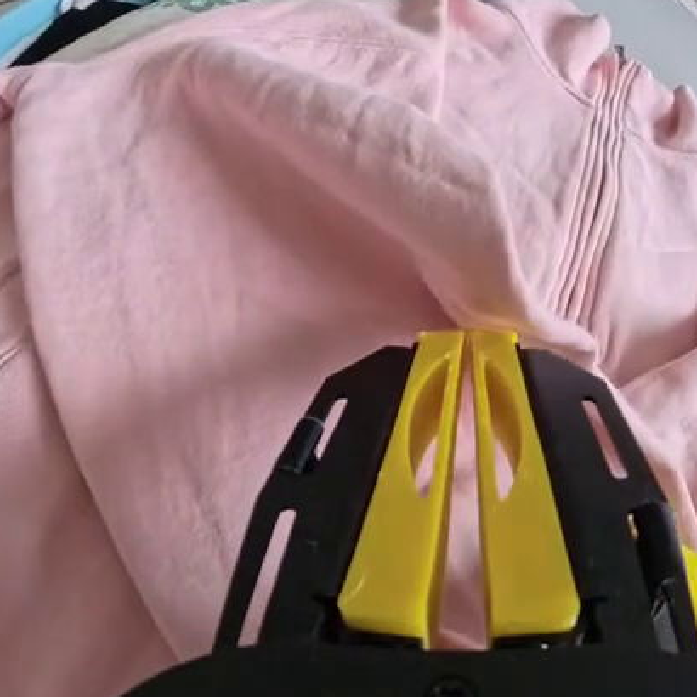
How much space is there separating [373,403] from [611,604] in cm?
6.0

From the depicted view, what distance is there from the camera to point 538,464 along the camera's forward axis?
80 mm

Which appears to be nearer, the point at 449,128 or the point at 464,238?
the point at 464,238

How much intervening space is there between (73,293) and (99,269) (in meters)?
0.015

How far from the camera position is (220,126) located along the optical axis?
8.94 inches

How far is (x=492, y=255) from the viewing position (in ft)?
0.611

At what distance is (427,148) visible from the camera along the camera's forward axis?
0.626 ft

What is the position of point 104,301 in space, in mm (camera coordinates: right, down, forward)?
(-98, -17, 181)

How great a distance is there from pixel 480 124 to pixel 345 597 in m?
0.324

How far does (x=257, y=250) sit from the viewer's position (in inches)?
8.60

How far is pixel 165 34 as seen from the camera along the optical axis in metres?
0.256

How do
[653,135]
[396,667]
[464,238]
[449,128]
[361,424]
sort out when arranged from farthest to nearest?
[653,135] > [449,128] > [464,238] > [361,424] > [396,667]

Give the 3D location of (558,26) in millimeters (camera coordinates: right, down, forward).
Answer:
(200, -334, 387)

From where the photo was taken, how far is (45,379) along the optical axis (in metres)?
0.163

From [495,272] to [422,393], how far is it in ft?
0.342

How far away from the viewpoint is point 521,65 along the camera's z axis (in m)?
0.357

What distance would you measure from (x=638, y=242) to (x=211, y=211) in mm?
285

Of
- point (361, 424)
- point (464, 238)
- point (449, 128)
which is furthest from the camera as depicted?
point (449, 128)

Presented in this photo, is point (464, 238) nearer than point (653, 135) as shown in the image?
Yes

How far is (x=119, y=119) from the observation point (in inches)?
9.22

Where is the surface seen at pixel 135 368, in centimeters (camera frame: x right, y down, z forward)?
(-8.3, 0.8, 17.9)

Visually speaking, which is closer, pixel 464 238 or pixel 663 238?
pixel 464 238

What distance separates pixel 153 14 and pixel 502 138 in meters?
0.296
